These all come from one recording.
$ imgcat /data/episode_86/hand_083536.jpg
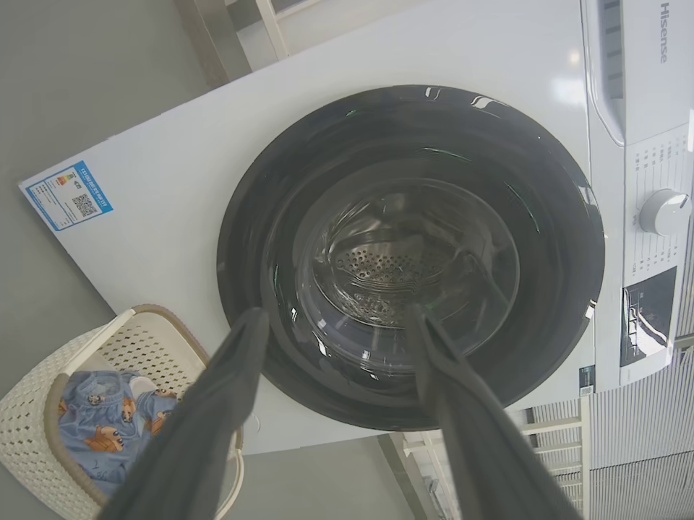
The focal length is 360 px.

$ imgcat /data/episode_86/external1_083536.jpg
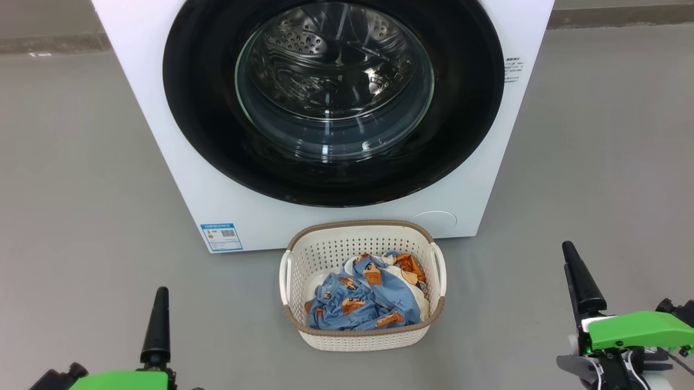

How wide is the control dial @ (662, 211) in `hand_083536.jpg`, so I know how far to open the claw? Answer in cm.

6 centimetres

